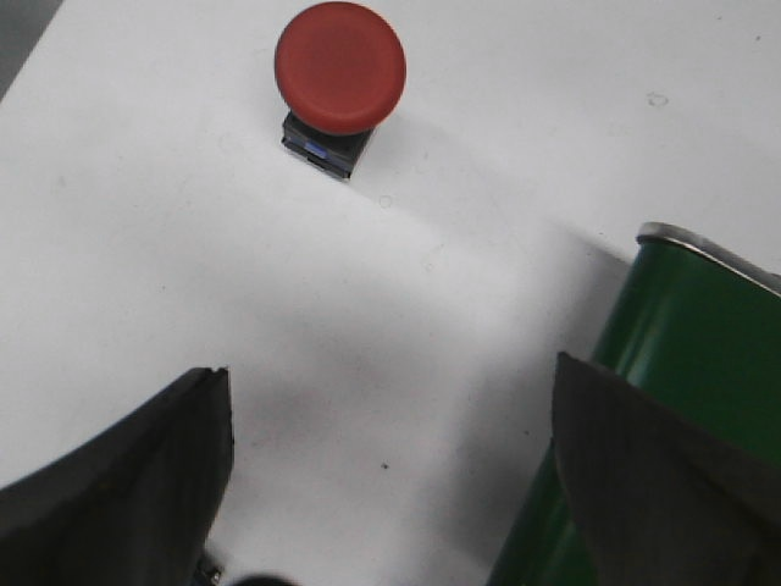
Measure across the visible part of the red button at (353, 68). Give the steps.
Real size ~ 3.9 cm
Edges: (275, 68), (405, 68)
Apparent size = 405 - 275 = 130 px
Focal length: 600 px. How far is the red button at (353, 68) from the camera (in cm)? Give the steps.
Depth = focal length * real size / apparent size = 600 * 3.9 / 130 = 18.0 cm
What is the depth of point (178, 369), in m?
0.240
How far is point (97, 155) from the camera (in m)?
0.240
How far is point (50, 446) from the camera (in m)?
0.233
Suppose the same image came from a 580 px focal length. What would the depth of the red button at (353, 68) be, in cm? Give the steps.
Depth = focal length * real size / apparent size = 580 * 3.9 / 130 = 17.4 cm
